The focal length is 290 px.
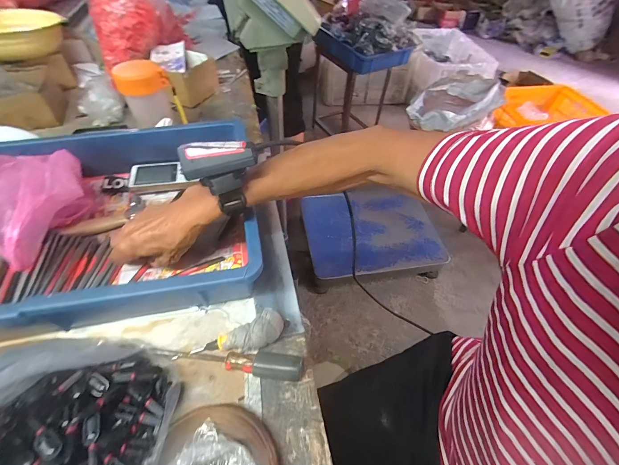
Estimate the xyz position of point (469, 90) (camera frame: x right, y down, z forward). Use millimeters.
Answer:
(688, -611, 1242)

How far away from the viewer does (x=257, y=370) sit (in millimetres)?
290

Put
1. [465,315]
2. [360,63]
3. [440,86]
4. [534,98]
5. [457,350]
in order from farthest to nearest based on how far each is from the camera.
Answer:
[534,98]
[440,86]
[360,63]
[465,315]
[457,350]

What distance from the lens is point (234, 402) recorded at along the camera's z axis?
0.28 metres

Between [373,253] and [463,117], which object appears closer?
[373,253]

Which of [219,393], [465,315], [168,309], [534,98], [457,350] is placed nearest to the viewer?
[219,393]

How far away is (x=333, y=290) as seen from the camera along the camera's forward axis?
1066 millimetres

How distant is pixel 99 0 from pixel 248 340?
68.8 centimetres

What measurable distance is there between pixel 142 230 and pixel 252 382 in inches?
7.70

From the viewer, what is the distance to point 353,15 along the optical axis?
115.5 cm

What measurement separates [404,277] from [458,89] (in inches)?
33.63

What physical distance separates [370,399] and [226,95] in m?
0.65

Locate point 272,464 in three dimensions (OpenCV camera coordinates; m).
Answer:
(-0.031, 0.195, 0.242)

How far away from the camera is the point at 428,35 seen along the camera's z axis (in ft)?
6.26

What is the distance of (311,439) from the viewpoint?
26.9 cm

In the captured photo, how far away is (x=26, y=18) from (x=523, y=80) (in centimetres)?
214.8

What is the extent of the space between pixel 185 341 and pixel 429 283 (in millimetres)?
987

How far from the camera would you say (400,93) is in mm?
1864

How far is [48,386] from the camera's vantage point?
25.7cm

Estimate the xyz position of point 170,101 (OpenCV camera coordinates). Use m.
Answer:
(-0.239, -0.224, 0.494)

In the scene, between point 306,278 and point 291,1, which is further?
point 306,278

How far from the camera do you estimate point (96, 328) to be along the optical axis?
324 millimetres

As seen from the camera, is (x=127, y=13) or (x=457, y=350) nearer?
(x=457, y=350)
